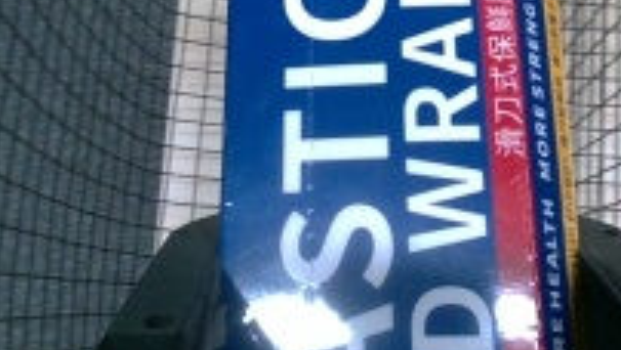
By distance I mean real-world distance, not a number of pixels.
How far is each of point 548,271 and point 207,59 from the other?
12.08 inches

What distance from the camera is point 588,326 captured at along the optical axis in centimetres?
8.1

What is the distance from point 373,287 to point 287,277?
0.011m

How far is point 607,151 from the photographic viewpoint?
0.354 m

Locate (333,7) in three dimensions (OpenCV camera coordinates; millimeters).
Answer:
(3, -23, 93)

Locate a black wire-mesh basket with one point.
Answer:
(13, 130)

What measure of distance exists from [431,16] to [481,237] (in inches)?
1.22

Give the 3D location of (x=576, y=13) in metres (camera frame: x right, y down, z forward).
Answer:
(0.145, -0.087, 0.366)

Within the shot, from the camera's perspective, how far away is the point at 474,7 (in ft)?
0.299

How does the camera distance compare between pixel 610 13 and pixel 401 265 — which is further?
pixel 610 13

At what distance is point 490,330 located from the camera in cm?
7.8

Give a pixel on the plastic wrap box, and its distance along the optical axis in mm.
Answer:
(398, 161), 85 mm

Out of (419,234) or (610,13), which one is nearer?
(419,234)

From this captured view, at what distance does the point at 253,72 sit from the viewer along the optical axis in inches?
3.57

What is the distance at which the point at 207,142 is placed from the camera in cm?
35.7

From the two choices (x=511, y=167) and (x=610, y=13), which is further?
(x=610, y=13)

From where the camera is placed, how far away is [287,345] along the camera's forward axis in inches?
3.14

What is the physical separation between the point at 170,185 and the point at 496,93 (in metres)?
0.284

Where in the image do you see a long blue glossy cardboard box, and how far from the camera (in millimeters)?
[398, 234], 82 millimeters

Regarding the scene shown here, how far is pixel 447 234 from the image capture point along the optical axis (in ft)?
0.268
